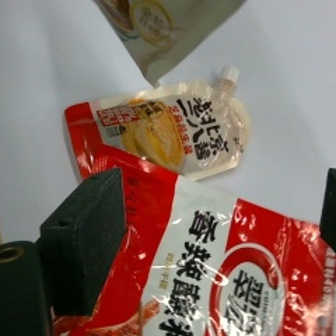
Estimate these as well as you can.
is pixel [69, 301] closer than 0.05 m to the camera
(yes/no)
no
What's the camera depth reading for pixel [67, 15]? Give it in meters.
0.299
What depth would a depth sensor at the camera report for pixel [77, 231]? Give it in meters.
0.068
Depth reading at the spouted pouch located at [181, 137]? Give it in meters.
0.259
The red packet located at [216, 273] is how far from the camera? Give it in meters.
0.239
Determine whether pixel [304, 147] or pixel [66, 322] is closer to the camera.
pixel [66, 322]
depth from camera for pixel [25, 86]
Give it in meters.
0.268
